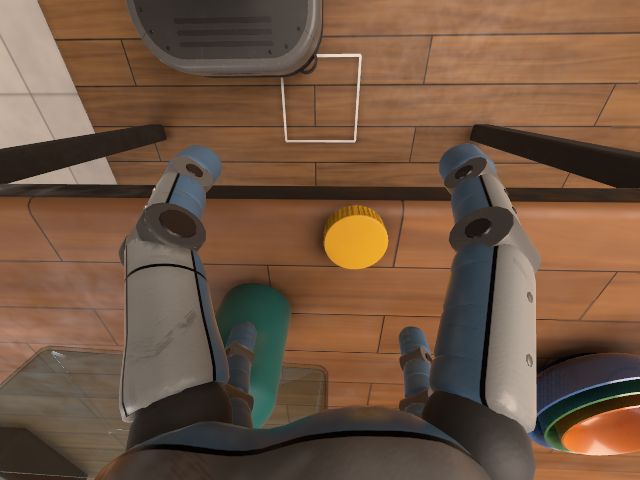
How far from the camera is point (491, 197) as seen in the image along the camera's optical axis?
64 mm

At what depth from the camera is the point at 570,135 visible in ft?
2.93

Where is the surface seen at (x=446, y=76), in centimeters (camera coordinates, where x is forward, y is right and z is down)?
(81.5, 42.2, -54.6)

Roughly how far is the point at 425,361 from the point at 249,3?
0.77 meters

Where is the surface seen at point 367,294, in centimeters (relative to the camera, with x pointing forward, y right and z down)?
(23.1, 4.5, 5.2)

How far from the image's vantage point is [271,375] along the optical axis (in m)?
0.17

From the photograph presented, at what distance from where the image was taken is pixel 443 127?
0.89 meters

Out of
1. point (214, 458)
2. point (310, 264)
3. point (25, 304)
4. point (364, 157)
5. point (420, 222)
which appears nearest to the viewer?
point (214, 458)

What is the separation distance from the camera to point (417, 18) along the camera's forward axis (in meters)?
0.74

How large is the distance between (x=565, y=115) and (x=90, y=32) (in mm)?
1624

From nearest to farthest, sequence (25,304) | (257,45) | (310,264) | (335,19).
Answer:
(310,264) < (25,304) < (257,45) < (335,19)

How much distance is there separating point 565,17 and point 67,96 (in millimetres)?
1659

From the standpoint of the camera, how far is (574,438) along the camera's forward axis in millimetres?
268

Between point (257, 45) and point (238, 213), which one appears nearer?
point (238, 213)

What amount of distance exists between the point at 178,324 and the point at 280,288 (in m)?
0.19

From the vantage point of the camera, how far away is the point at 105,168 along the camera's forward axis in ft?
3.32

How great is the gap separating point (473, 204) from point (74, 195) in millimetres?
280

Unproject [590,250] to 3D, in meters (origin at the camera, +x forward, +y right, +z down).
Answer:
(0.198, 0.219, 0.009)

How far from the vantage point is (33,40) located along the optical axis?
80.2 centimetres

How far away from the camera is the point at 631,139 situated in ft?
2.93

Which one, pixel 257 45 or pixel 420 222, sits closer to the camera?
pixel 420 222

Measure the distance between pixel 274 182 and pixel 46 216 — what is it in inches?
33.52

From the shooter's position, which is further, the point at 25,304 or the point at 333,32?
the point at 333,32
